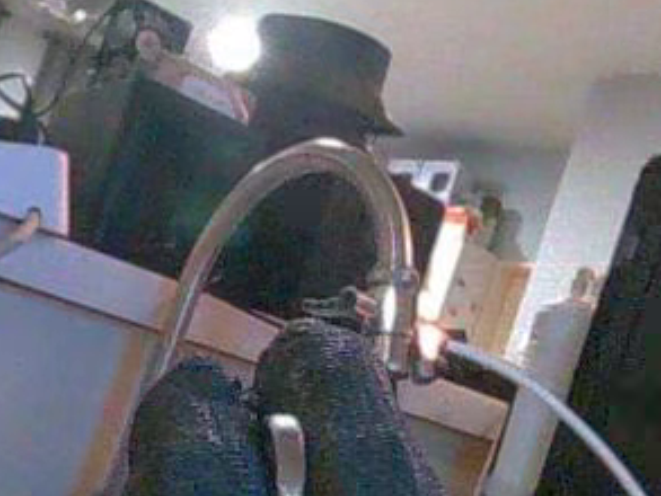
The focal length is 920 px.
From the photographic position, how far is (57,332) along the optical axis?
1.818 feet

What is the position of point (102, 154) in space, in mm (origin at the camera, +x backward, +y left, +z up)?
(-661, 168, 69)

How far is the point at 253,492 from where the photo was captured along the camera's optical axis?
0.072 meters

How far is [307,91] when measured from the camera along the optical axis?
0.769 m

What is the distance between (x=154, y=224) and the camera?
666mm

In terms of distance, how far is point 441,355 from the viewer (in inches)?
17.06

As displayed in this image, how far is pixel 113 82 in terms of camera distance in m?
0.688

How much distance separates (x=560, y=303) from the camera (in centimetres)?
73.6

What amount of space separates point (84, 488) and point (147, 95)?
0.286m

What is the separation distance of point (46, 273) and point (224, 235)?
0.109 m

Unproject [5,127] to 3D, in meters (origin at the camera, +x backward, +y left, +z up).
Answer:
(-0.508, 0.186, 0.070)

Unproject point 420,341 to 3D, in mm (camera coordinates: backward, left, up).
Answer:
(-422, -40, -43)

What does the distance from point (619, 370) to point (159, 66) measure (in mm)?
395

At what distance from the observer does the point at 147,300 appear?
0.568 m

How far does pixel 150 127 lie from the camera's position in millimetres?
665
